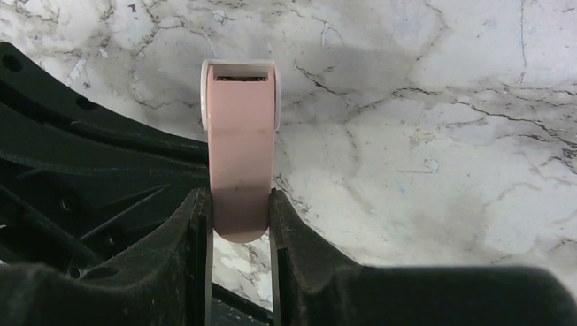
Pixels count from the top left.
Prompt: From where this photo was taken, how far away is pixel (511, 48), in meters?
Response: 0.152 meters

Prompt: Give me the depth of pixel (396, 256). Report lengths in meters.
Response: 0.224 meters

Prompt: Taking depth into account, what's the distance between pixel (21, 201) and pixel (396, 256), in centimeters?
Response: 18.8 centimeters

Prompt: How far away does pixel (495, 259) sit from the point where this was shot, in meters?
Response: 0.199 meters

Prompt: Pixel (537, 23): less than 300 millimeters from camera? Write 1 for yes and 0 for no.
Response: 1

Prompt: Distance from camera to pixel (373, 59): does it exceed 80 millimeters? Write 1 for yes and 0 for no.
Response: 1

